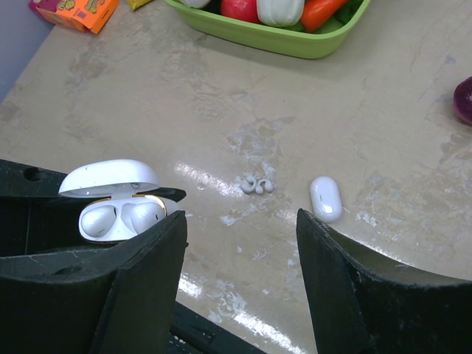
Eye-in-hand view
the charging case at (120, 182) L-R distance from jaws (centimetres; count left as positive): 5.5
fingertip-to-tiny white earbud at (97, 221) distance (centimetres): 7.0
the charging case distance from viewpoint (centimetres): 13.5
